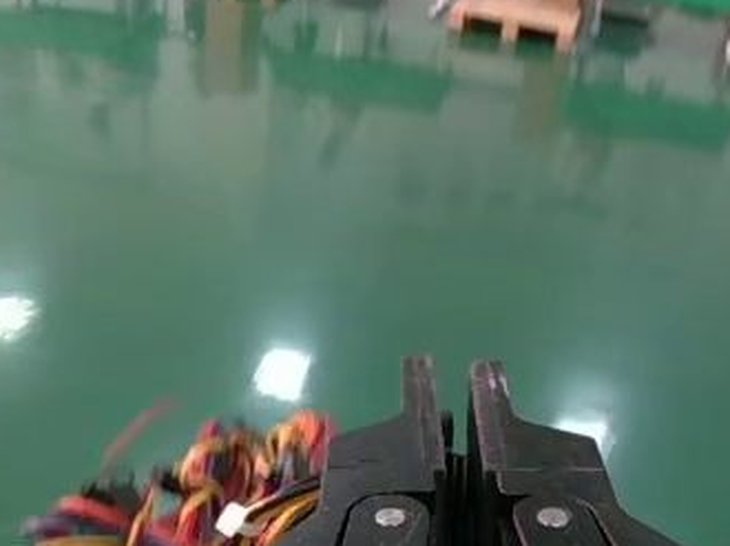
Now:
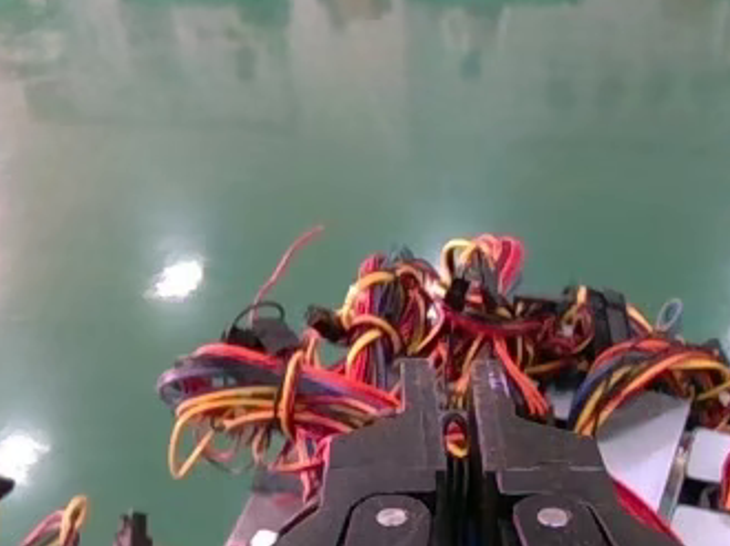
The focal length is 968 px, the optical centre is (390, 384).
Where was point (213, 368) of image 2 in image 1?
[71, 521]
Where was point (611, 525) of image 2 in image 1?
on the gripper
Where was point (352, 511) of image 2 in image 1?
on the gripper
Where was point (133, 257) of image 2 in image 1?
out of view
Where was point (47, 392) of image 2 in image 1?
out of view
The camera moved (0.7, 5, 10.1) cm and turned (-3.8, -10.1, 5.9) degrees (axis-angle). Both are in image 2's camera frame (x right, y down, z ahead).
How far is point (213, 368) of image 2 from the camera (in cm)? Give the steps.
Same point in image 1: (71, 521)
Lens distortion: small
Corrected for the turn = (71, 521) rotated by (3.8, 10.1, -5.9) degrees = (265, 474)
Shift in y = 474 - 368 = 106 px
Pixels from centre = 474 - 384 = 90 px
Depth = (focal length * move down - pixels from centre * move ahead) / shift = (968 * 5 - 90 * 10.1) / 106 = (4840 - 909) / 106 = 3931 / 106 = 37.1 cm
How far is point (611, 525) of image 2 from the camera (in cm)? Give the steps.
Same point in image 1: it moves with the camera, so can't triangulate
Depth ~ 11.2 cm
